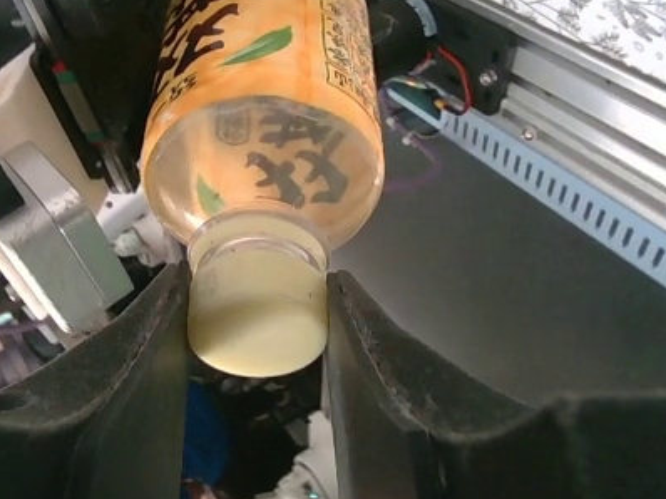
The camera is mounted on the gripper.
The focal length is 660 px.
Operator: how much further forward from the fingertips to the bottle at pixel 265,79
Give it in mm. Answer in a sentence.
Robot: The forward offset of the bottle at pixel 265,79 from the gripper's fingertips along the tool axis is 28 millimetres.
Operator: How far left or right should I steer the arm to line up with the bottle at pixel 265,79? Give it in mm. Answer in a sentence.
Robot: The side-to-side move that centers the gripper on the bottle at pixel 265,79 is 1 millimetre right.
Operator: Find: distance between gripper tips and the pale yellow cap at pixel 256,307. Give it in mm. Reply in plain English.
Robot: Distance from the fingertips to the pale yellow cap at pixel 256,307: 25 millimetres.
